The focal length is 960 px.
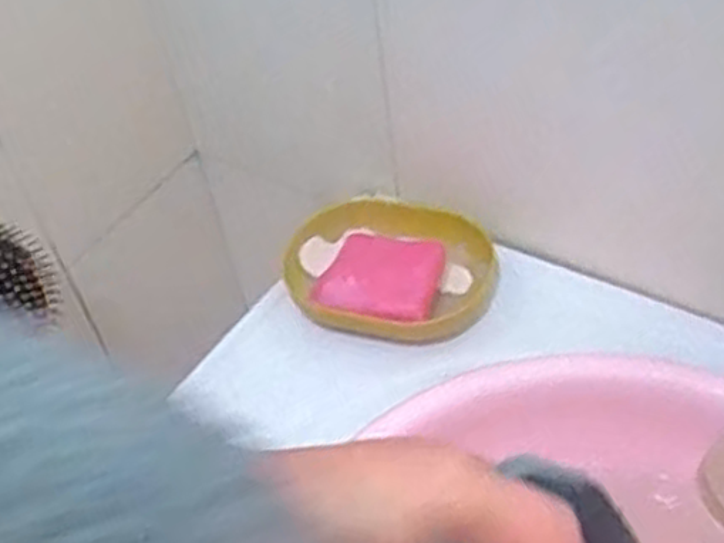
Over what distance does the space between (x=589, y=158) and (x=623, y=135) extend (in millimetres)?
27

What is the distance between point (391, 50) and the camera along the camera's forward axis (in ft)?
1.961

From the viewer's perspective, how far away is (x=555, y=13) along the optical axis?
1.909 ft

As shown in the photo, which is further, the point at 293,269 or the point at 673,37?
the point at 293,269

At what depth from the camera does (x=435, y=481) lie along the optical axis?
235 millimetres

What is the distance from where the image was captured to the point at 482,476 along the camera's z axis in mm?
237

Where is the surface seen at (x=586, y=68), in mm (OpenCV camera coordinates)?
(142, -128, 601)

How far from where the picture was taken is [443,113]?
2.057ft

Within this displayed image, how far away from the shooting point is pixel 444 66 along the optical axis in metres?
0.607

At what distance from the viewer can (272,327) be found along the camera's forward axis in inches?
25.09

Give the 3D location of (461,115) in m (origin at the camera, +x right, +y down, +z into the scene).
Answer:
(0.065, -0.102, 0.627)

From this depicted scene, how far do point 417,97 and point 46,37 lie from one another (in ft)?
0.910

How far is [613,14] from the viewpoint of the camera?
1.896ft

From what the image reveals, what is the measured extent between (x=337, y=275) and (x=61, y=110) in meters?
0.281

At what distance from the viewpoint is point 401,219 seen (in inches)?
25.39

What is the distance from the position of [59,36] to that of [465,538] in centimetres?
57.3

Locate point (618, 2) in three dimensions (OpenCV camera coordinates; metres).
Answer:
(0.154, -0.162, 0.572)

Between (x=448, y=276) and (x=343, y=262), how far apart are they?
6.9 centimetres

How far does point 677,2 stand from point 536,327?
0.217 meters
